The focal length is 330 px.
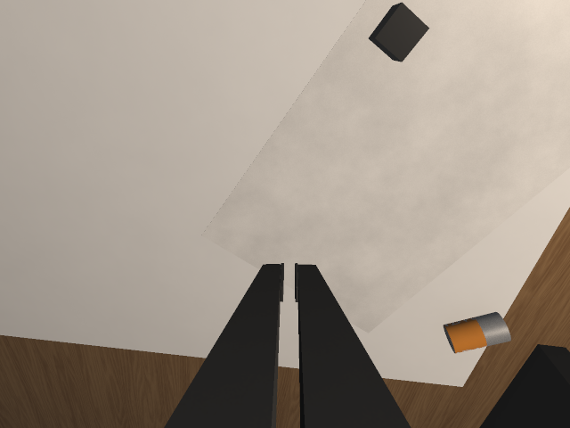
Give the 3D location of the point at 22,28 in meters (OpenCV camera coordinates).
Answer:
(-0.214, -0.152, 0.266)

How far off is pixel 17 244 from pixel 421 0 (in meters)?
0.468

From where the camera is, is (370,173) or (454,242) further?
(454,242)

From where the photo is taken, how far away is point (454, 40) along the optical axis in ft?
0.846

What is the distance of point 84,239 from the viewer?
362 millimetres

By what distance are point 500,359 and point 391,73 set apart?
67.01 inches

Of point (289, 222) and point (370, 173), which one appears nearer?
point (370, 173)

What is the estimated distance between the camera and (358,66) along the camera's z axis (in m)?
0.269

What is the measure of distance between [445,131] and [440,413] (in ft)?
6.246

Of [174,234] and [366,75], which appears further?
[174,234]

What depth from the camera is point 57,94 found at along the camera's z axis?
290 millimetres

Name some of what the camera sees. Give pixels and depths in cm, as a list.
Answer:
- cube (398, 32): 23.4 cm
- battery (476, 333): 36.9 cm

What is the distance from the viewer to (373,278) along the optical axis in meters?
0.371

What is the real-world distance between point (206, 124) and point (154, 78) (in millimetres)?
56

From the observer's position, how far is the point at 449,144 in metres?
0.297

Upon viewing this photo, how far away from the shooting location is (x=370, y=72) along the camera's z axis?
0.890 feet

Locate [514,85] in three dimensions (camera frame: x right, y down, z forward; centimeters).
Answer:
(19.1, -10.7, 27.1)

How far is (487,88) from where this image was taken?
0.897 ft
